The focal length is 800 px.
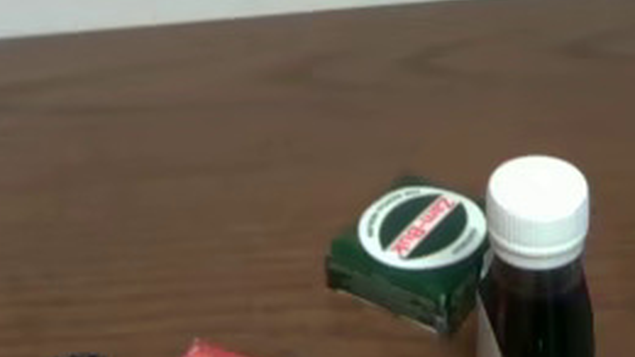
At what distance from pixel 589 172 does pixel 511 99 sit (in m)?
0.087

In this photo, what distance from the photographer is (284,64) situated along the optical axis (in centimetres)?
55.2

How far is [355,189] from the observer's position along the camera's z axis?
42.4cm

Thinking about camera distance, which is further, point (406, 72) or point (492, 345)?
point (406, 72)

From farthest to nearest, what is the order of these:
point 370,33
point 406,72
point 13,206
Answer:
point 370,33 → point 406,72 → point 13,206

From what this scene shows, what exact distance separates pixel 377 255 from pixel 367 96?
182 millimetres

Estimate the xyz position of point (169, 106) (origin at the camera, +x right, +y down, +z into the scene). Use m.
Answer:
(-0.090, -0.047, 0.527)

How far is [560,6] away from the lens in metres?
0.578

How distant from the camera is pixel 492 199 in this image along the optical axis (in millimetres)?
226

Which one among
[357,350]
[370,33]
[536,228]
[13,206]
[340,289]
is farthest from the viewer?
[370,33]

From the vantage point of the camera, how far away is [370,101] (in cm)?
49.7

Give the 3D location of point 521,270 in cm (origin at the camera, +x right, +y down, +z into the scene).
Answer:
(5.9, 2.7, 22.5)

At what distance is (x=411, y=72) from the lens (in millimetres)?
523

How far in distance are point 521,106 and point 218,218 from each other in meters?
0.189

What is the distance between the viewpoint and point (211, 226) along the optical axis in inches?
16.42

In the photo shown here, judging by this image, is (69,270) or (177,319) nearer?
(177,319)

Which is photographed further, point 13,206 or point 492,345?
point 13,206

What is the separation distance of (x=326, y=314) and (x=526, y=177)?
152 millimetres

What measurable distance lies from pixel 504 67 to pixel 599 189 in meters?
0.146

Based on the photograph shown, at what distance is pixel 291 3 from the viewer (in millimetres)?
605

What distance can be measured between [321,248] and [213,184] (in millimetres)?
85

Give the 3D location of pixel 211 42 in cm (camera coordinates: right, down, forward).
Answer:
(-7.4, -9.9, 59.6)

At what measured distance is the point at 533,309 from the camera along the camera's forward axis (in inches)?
9.09
